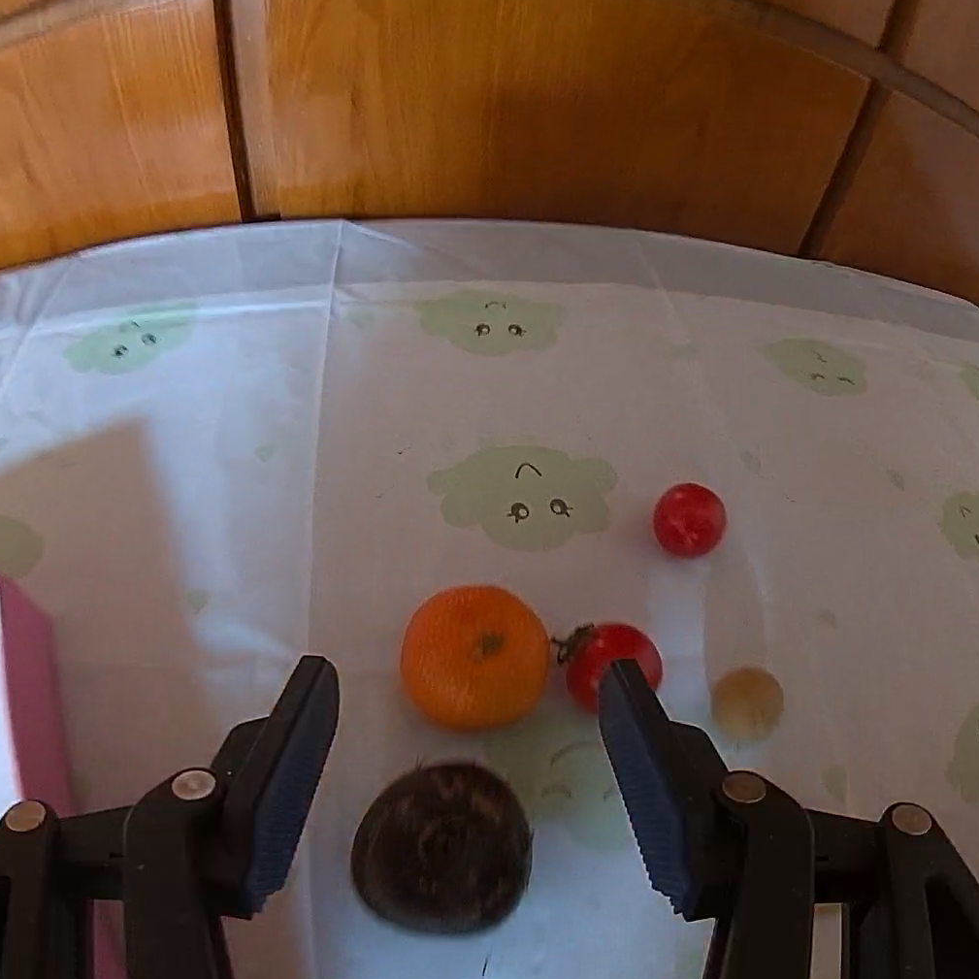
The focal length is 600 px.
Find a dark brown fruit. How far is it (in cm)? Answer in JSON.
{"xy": [440, 848], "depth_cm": 12.0}
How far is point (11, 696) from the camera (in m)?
0.115
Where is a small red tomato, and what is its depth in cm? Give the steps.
Position in the image: (689, 515)
Opposite edges: (672, 554), (706, 487)
Size in the image = √((706 − 672)² + (554 − 487)²) = 75 px
Physical size ≈ 2.5 cm
Depth = focal length × physical size / size in the image = 600 × 2.5 / 75 = 20.0 cm
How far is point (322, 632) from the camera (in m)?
0.170
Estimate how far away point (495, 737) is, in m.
0.159
